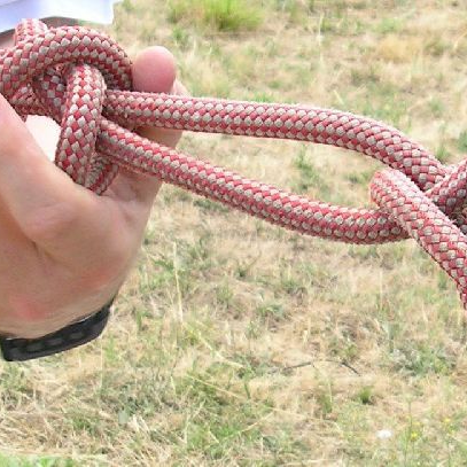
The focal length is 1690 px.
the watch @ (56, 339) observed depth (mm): 553
